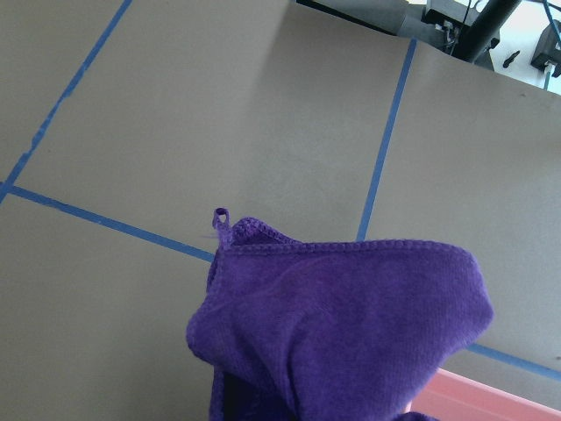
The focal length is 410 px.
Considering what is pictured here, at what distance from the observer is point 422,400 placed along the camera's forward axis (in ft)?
1.41

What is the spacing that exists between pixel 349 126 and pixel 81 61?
359 mm

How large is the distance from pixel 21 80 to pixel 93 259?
25.4 cm

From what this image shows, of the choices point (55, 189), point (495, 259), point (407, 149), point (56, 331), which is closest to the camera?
point (56, 331)

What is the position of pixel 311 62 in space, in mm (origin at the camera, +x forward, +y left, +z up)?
(569, -42, 205)

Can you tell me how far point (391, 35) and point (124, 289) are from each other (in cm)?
50.7

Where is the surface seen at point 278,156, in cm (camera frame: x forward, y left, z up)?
(51.3, 0.4, 6.7)

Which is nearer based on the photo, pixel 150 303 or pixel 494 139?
pixel 150 303

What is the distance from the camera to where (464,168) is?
1.775ft

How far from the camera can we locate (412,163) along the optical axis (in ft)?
1.75

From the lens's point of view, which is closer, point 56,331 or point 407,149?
point 56,331

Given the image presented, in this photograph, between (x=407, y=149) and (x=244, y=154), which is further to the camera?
(x=407, y=149)

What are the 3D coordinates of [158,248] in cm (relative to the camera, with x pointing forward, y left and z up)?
(45.5, 13.8, -4.4)

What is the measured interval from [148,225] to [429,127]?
38.9cm

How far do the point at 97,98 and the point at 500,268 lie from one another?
0.54 metres

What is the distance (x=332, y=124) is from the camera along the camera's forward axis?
538 millimetres

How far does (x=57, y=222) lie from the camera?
1.477ft

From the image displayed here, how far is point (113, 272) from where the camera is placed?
440mm

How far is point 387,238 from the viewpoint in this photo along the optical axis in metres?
0.49

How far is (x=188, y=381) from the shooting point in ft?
1.35

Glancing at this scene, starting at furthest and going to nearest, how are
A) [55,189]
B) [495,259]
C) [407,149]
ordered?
1. [407,149]
2. [495,259]
3. [55,189]

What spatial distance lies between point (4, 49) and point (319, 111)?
41.3cm

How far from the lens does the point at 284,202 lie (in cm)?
49.3
